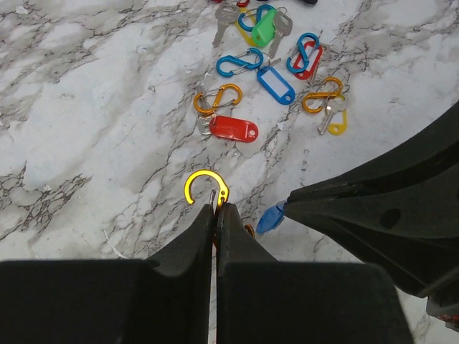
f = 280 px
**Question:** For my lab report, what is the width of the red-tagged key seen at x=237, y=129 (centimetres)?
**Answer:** 2.1

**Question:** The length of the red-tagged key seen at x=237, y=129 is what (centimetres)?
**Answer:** 4.8

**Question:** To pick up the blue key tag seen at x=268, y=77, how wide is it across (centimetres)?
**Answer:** 2.2

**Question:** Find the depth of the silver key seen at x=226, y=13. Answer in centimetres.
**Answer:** 30.1

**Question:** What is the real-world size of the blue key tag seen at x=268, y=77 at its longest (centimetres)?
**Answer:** 4.8

